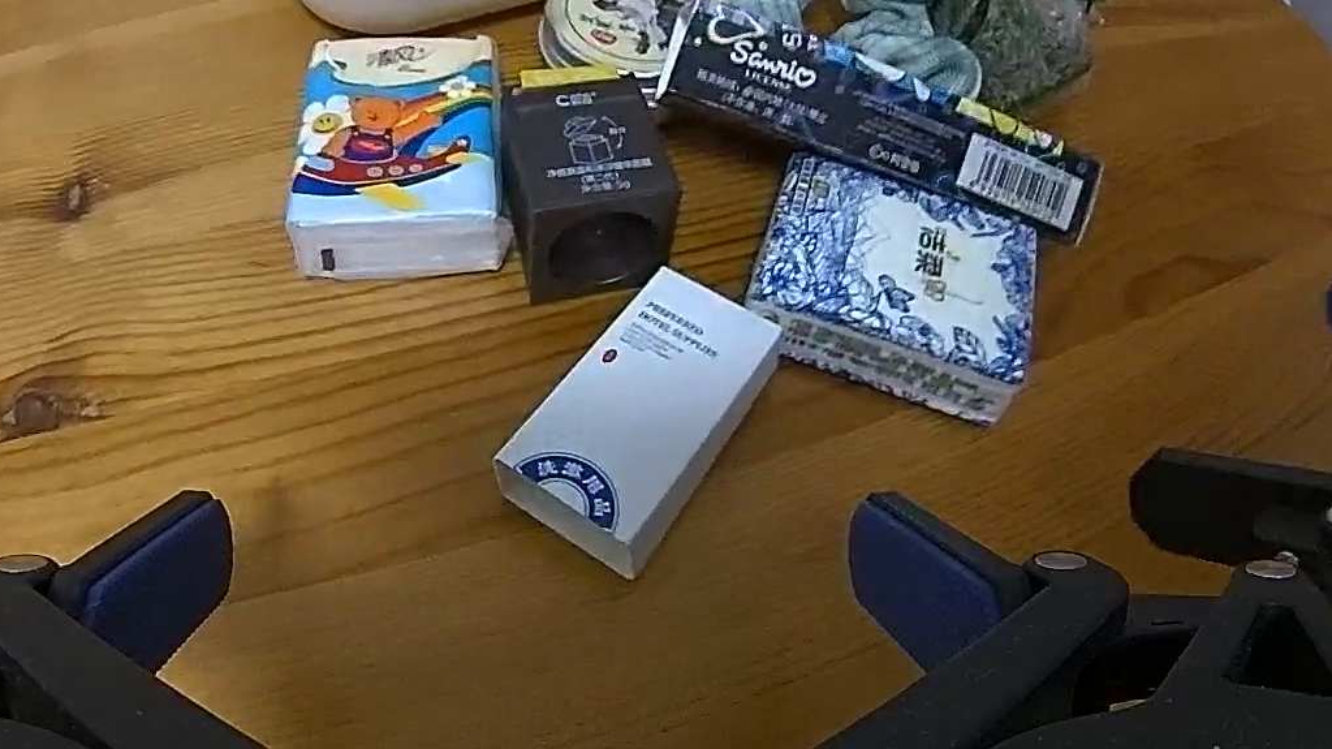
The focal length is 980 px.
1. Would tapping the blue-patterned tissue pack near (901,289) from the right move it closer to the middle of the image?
yes
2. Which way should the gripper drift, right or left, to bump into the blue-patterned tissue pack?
right
